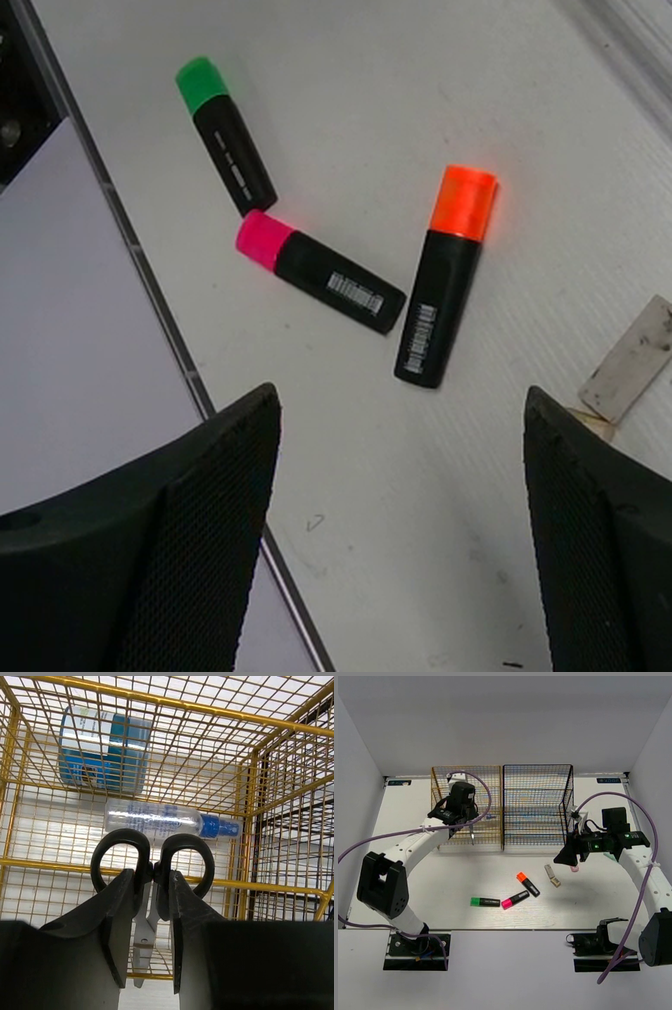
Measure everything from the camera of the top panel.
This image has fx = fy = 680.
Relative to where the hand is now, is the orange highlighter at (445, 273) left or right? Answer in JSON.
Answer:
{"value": "right"}
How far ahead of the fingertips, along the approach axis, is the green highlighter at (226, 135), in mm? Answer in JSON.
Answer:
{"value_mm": 246}
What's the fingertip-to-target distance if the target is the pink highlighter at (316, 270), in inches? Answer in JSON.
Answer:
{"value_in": 8.3}
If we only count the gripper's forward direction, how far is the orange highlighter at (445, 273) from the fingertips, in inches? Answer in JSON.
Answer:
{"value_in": 5.4}
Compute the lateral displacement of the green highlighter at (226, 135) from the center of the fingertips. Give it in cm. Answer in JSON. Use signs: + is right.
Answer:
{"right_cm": -11.1}
